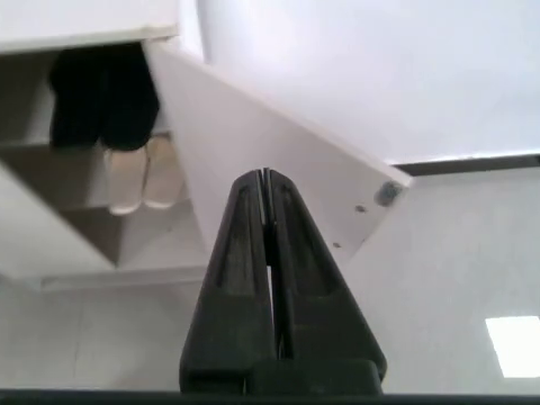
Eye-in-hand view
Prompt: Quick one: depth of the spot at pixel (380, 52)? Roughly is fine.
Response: ~32 inches

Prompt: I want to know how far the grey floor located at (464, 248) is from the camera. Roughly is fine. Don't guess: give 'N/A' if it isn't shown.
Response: ~43 inches

